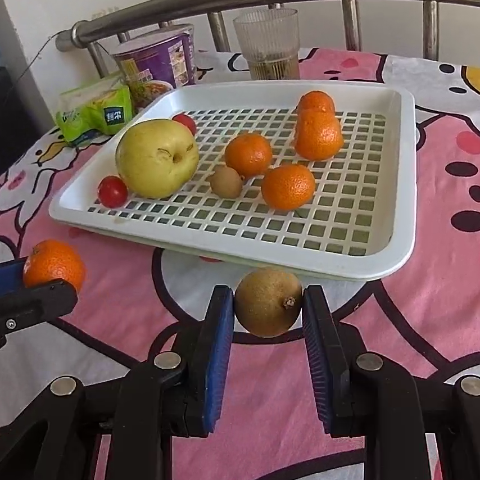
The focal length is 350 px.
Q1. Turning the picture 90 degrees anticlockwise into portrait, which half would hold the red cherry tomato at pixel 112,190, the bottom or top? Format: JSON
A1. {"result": "bottom"}

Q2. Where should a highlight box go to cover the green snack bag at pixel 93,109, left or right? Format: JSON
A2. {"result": "left"}

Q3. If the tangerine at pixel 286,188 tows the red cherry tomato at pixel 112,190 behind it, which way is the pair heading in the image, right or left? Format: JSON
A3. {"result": "right"}

